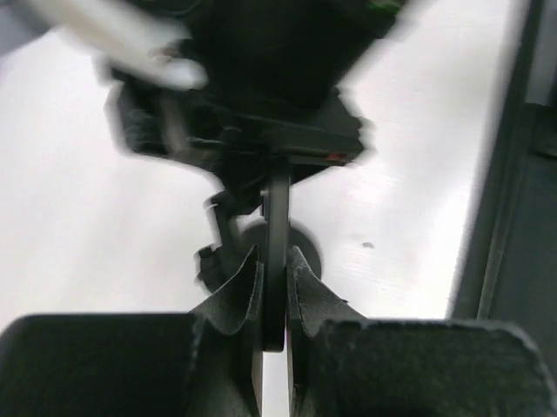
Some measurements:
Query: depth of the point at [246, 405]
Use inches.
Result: 2.9 inches.
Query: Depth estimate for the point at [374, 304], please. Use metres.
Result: 0.367 metres.
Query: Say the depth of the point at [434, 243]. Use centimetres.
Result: 36.9 centimetres.
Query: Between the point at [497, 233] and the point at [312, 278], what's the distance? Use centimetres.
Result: 32.7 centimetres.
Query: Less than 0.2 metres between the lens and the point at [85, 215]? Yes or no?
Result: No.
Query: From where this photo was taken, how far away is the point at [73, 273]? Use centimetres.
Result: 44.1 centimetres.
